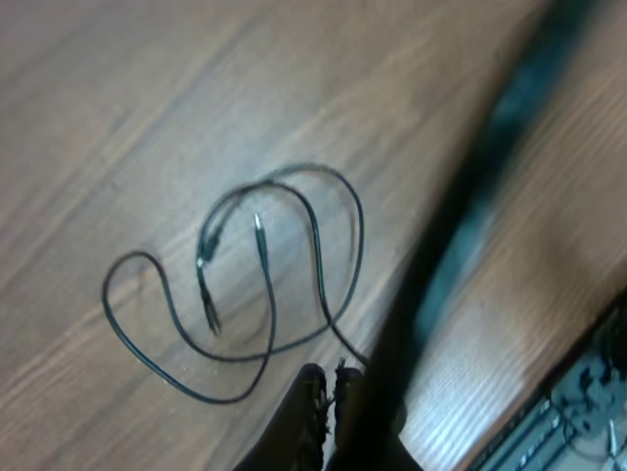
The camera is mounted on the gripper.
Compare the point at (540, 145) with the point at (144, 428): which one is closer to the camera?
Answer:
the point at (144, 428)
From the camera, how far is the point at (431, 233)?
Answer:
about 0.435 metres
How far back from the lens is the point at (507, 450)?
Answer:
about 0.412 metres
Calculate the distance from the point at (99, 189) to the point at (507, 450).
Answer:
about 0.471 metres
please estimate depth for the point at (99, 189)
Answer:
about 0.406 metres
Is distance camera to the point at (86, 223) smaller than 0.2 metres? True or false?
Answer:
false
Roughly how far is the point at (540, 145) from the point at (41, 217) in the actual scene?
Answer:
about 0.509 metres
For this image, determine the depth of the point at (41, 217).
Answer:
about 0.399 metres
